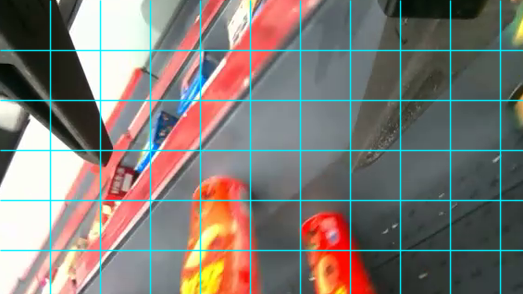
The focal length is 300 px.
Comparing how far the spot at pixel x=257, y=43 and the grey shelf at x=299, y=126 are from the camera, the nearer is the spot at pixel x=257, y=43.
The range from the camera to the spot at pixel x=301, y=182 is 38.0 cm.
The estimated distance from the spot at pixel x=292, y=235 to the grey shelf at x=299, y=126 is 18.9 cm.
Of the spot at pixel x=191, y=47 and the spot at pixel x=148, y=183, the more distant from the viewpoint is the spot at pixel x=191, y=47.
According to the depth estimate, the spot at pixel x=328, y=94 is 31.4 cm from the camera.
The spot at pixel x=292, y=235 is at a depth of 44.6 cm.
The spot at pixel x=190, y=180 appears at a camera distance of 36.3 cm.
